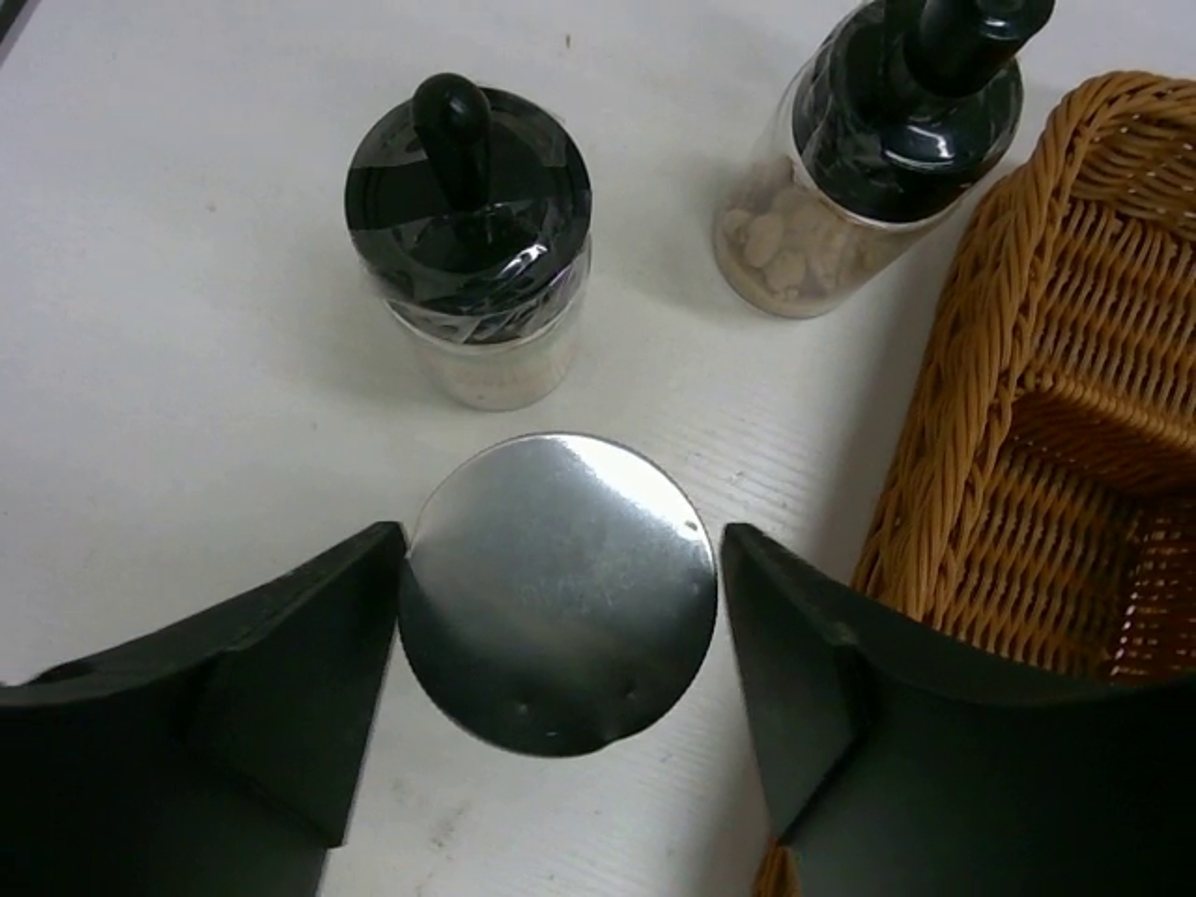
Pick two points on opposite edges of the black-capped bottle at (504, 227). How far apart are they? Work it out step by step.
Real size ≈ 5.9 cm
Edge pixels: (386, 294), (589, 179)
Size in the image = √((589 - 386)² + (294 - 179)²) = 233 px
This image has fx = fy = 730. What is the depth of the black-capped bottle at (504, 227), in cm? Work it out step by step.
Depth = focal length × real size / size in the image = 730 × 5.9 / 233 = 18.5 cm
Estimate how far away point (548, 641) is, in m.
0.127
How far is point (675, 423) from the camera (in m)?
0.288
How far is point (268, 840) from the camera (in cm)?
8.7
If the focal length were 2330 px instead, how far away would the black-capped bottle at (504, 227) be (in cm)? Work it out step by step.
Depth = focal length × real size / size in the image = 2330 × 5.9 / 233 = 59.0 cm
